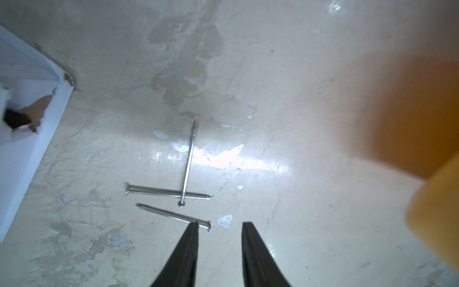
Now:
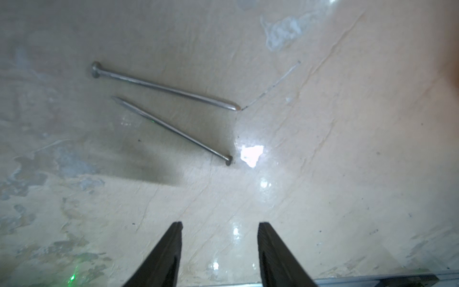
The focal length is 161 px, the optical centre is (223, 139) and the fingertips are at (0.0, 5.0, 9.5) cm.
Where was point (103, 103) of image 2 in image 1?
[131, 208]
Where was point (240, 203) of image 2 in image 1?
[227, 251]
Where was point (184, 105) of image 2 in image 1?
[174, 201]
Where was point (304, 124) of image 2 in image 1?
[257, 198]
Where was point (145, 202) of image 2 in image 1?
[160, 257]
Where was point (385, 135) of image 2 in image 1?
[329, 193]
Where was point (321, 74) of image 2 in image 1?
[257, 170]
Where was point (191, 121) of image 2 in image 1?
[180, 208]
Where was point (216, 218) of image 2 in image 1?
[212, 263]
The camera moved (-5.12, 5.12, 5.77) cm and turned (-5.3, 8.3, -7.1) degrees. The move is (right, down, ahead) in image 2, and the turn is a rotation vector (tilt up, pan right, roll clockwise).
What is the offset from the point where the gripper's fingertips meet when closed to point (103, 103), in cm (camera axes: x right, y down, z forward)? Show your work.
Same point in image 1: (131, 208)
Lens distortion: small, but non-square pixels can throw off triangulation
Depth by eye ≈ 8.1 cm
Right of the camera = (x − centre x) × depth ÷ focal length = (103 − 223) × 8.1 ÷ 161 = -6.0 cm
Down from the camera = (y − centre y) × depth ÷ focal length = (103 − 139) × 8.1 ÷ 161 = -1.8 cm
Offset = (right, down, depth) − fingertips = (-6.0, -1.8, 8.1) − (0.0, 5.0, 9.5) = (-6.0, -6.8, -1.4) cm
Is that point where the fingertips would close? no
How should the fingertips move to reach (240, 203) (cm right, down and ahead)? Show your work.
Same point in image 1: (227, 251)
Lens distortion: small
Corrected for the turn = (227, 251) rotated by (5.3, -8.3, 7.1) degrees = (192, 230)
Shift in x = 192 − 240 = -48 px
Pixels from centre = 192 − 223 = -31 px
Depth = (focal length × move right − pixels from centre × move ahead) ÷ shift = (161 × (-5.12) − (-31) × 5.77) ÷ (-48) = (-824.32 − (-178.87)) ÷ (-48) = -645.45 ÷ (-48) = 13.4 cm
Right of the camera ≈ 1.5 cm
Down from the camera ≈ 5.0 cm
Offset = (right, down, depth) − fingertips = (1.5, 5.0, 13.4) − (0.0, 5.0, 9.5) = (1.5, 0.0, 3.9) cm
Is that point where the fingertips would close? no
